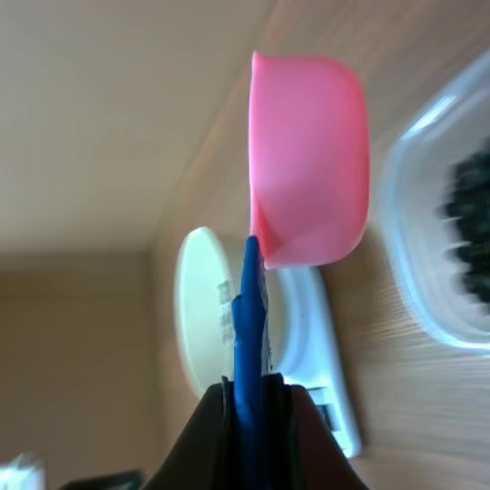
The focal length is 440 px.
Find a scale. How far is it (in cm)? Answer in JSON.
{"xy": [306, 361], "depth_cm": 40.8}
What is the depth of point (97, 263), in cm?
115.8
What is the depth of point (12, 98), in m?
0.578
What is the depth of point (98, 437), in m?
1.035
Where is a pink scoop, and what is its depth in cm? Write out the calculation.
Pixel: (309, 120)
Edges: (308, 57), (308, 264)
Apparent size = 264 - 57 = 207 px
Real size ≈ 6.3 cm
Distance from the camera = focal length · real size / apparent size = 440 · 6.3 / 207 = 13.4 cm
